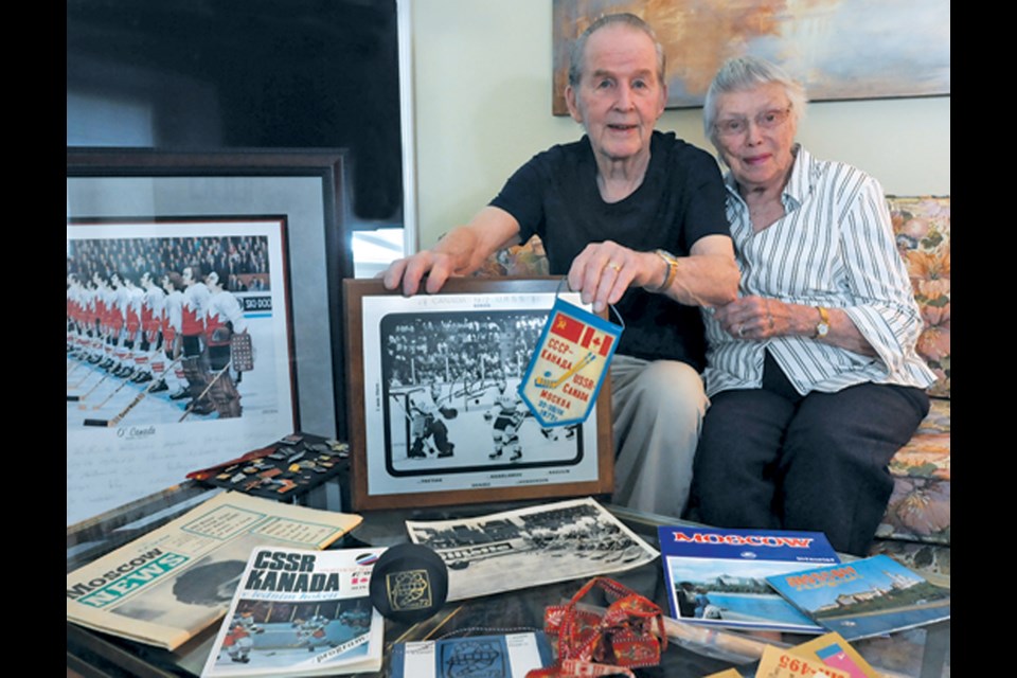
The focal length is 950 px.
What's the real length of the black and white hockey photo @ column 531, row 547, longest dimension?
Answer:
approx. 0.30m
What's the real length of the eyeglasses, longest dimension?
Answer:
approx. 0.13m
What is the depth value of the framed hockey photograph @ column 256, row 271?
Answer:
approx. 1.61m
